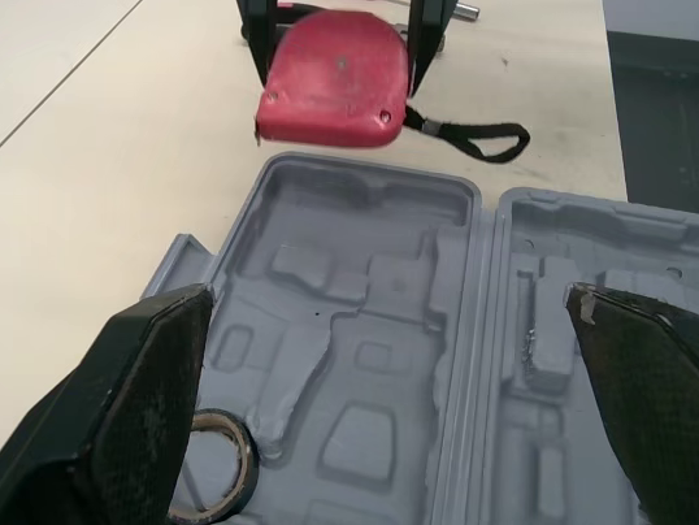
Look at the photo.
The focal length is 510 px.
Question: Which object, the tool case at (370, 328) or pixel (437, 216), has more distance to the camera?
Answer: Pixel (437, 216).

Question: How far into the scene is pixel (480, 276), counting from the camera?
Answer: About 232mm.

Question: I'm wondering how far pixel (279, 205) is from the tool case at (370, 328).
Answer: About 91mm.

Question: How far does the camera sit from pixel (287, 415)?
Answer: About 199mm.

